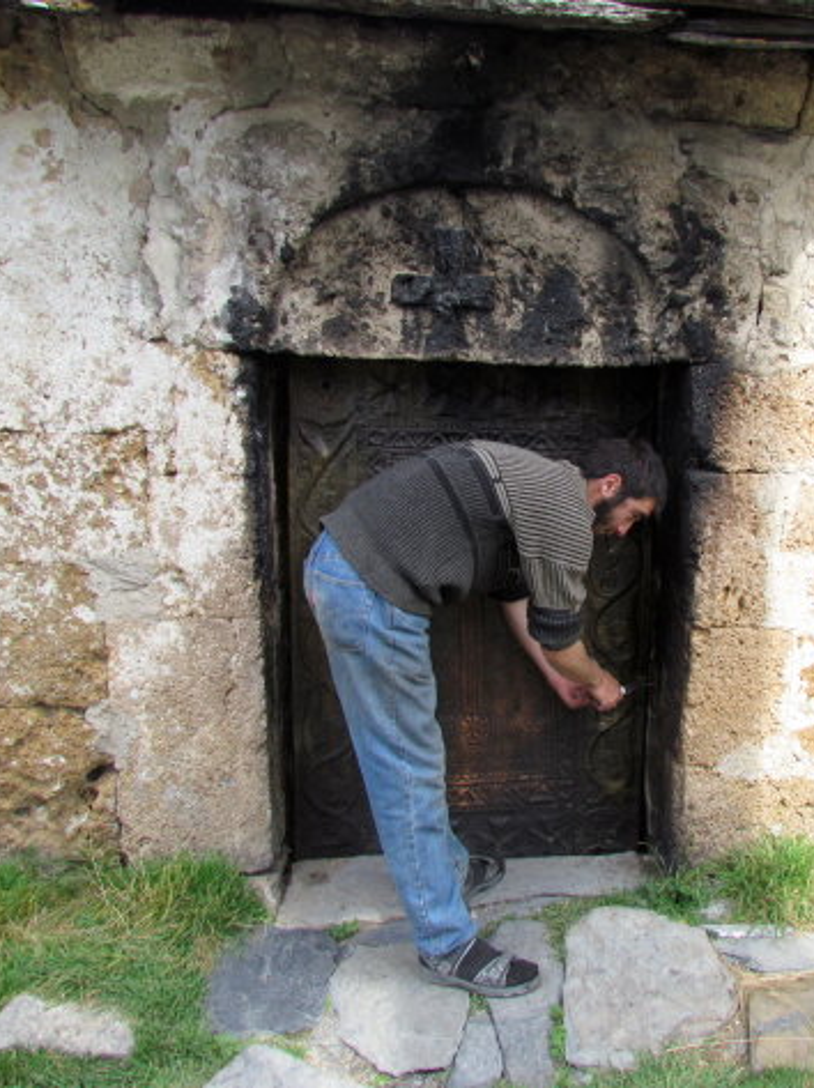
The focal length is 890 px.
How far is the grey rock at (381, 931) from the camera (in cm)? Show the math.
Edges: (350, 939), (412, 933)
Real span ≈ 18.6 cm
Apparent span = √((412 - 350)² + (939 - 933)²) = 62 px
Depth = focal length · real span / apparent span = 890 · 18.6 / 62 = 267.0 cm
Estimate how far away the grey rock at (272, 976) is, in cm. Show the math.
Edges: (208, 982), (329, 982)
Real span ≈ 33.3 cm
Apparent span = 329 - 208 = 121 px
Depth = focal length · real span / apparent span = 890 · 33.3 / 121 = 244.9 cm
